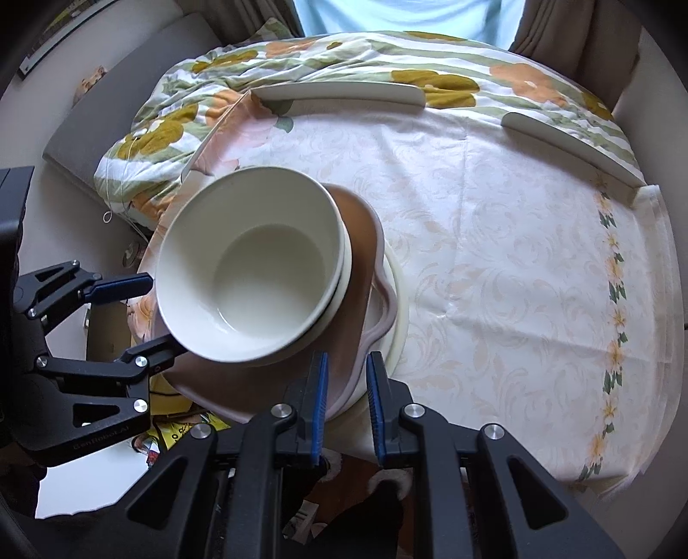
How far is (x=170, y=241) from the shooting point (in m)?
0.120

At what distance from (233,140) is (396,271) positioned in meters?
0.273

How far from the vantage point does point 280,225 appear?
0.501 feet

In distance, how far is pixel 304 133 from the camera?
272 millimetres

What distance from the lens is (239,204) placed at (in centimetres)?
13.9

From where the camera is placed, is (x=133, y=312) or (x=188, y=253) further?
(x=133, y=312)

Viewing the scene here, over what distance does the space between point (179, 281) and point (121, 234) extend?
1.069m

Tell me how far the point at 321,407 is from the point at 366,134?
27.6cm

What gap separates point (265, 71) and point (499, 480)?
1.004 m

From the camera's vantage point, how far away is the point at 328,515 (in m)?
0.643

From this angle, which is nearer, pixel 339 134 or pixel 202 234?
pixel 202 234

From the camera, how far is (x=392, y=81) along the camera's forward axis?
0.522m

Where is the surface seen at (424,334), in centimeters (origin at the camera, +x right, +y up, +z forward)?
(5.9, -3.0, 18.6)

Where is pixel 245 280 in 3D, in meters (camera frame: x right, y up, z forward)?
(-0.059, 0.008, 0.151)

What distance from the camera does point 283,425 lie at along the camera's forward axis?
0.244ft

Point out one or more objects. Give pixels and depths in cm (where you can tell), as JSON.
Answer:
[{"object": "pink plate", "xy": [353, 344]}, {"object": "table", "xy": [516, 224], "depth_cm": 19.9}, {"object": "flowered quilt", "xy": [181, 116], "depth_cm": 55.4}]

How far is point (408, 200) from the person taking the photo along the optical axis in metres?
0.222

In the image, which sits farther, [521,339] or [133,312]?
[133,312]
